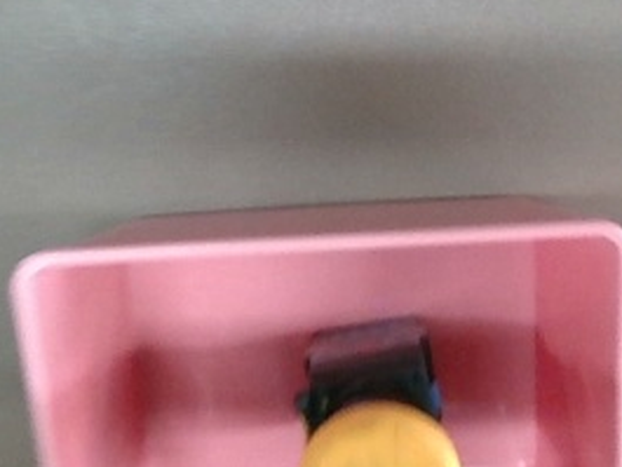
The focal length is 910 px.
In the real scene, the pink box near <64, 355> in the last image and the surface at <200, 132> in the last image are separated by 3 inches, point to point.
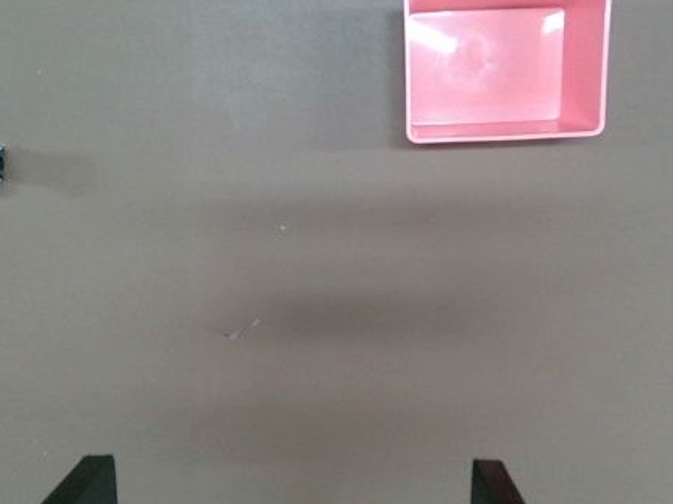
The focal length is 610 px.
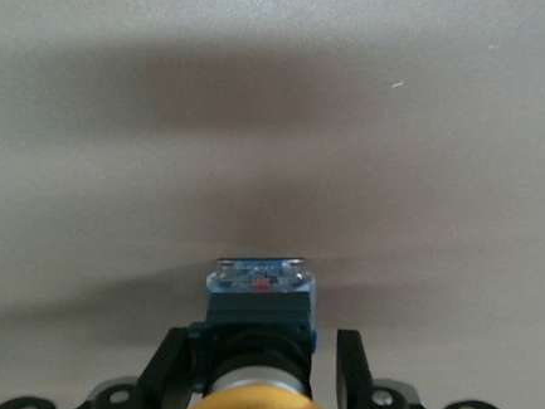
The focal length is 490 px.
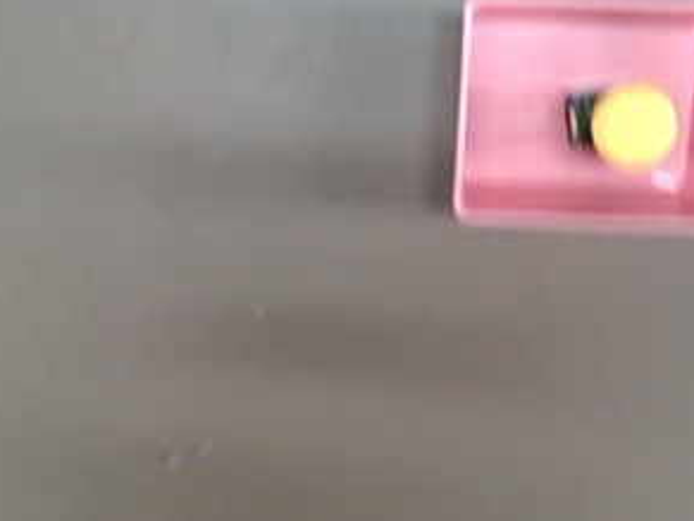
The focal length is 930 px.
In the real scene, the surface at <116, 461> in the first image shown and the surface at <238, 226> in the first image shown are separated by 3 inches, point to point.
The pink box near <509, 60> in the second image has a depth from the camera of 19 inches.
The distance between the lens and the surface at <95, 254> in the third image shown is 7 inches.
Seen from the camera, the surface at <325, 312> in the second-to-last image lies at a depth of 7 inches.
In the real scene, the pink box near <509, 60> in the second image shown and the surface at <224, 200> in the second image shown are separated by 10 inches, point to point.
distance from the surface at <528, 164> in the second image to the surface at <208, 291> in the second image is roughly 12 inches
